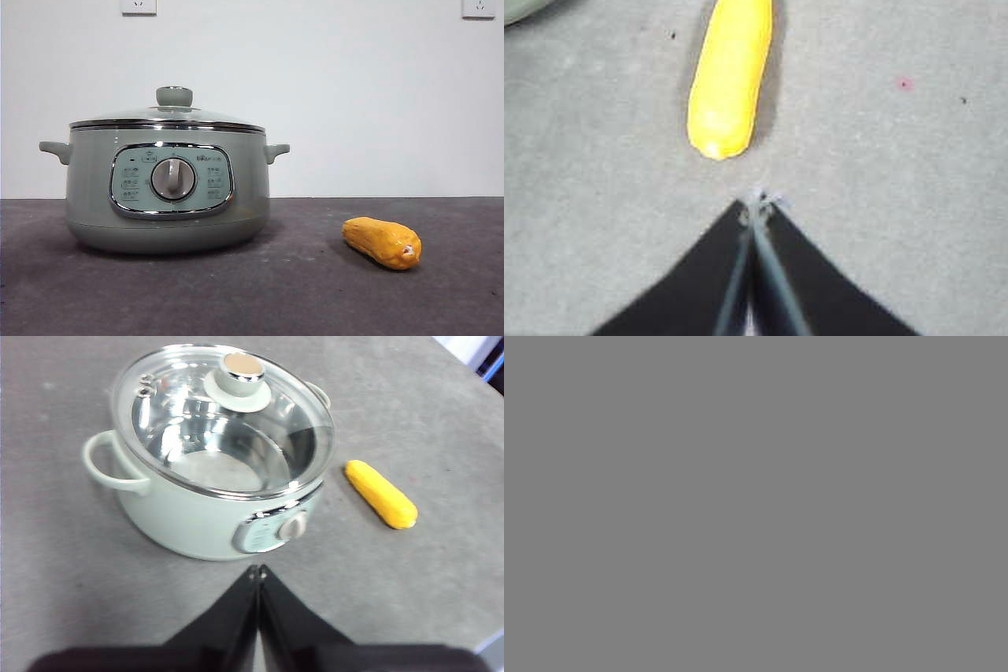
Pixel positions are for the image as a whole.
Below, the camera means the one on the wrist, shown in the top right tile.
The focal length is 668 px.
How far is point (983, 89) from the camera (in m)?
0.411
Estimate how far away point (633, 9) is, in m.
0.474
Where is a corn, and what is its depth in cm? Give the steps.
Position in the image: (730, 63)
Endpoints: (699, 56), (766, 69)
Apparent span = sqrt((766 - 699)^2 + (69 - 56)^2) = 68 px
Physical span ≈ 4.3 cm
Distance = focal length * physical span / apparent span = 668 * 4.3 / 68 = 42.2 cm
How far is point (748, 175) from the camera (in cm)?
41.2
